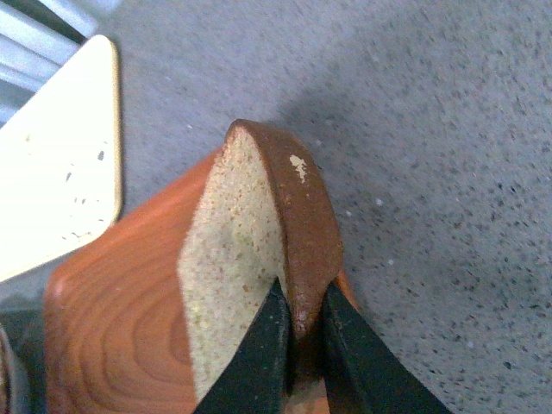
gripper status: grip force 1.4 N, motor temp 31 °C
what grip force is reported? 1.4 N
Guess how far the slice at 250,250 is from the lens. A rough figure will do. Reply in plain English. The range from the camera to the slice at 250,250 is 12cm.
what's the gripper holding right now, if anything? a slice of bread
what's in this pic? Dark gripper fingers hold a slice of bread with a brown crust over a reddish-brown flat item on a speckled grey surface, with a cream-coloured flat item at the upper left.
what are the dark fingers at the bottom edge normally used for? They're used for grasping and moving objects.
